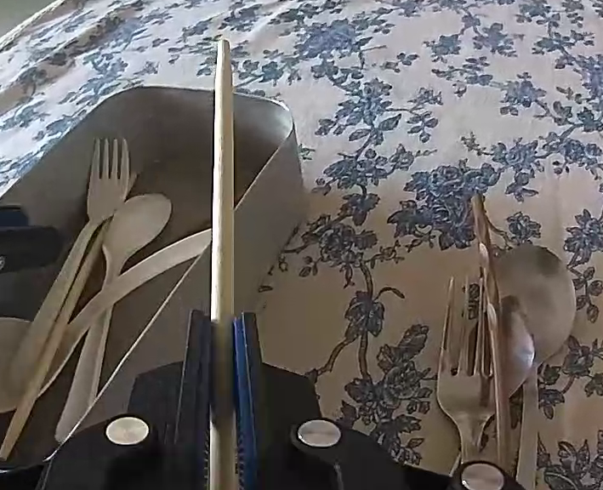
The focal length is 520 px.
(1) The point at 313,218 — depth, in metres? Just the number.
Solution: 0.269
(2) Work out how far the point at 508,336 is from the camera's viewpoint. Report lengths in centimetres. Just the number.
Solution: 20.4
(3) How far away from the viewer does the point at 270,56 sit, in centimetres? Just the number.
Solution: 39.2
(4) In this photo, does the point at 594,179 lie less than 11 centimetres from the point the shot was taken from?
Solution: No.
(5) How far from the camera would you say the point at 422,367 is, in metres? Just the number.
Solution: 0.205
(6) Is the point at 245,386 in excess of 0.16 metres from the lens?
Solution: No.
